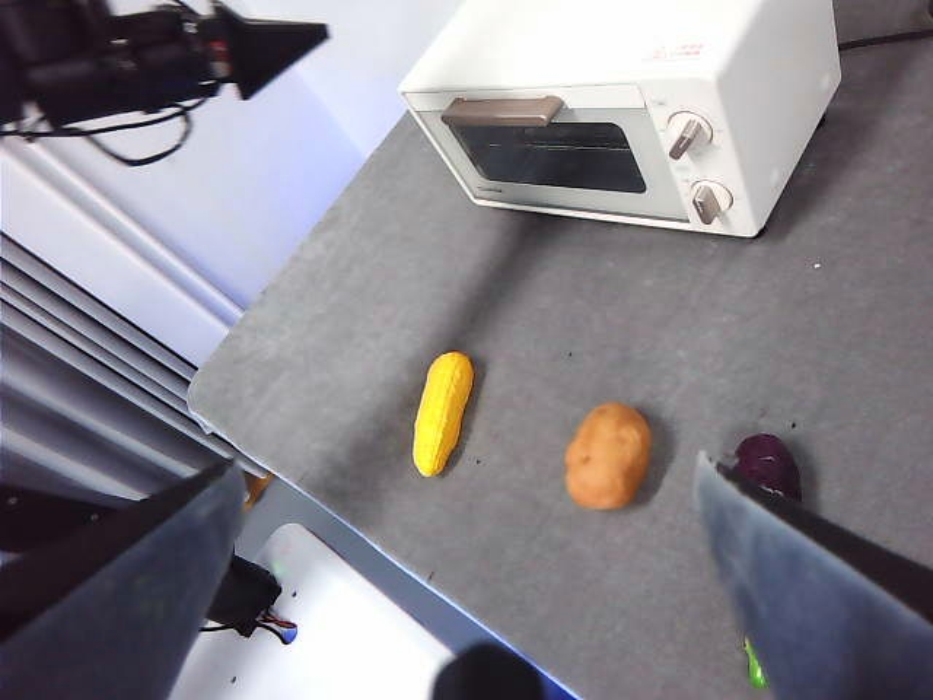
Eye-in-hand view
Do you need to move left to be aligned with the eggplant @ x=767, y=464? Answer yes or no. No
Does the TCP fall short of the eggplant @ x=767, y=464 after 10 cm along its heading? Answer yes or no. Yes
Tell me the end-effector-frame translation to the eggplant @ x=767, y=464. 20.4 cm to the right; 17.2 cm down; 28.7 cm forward
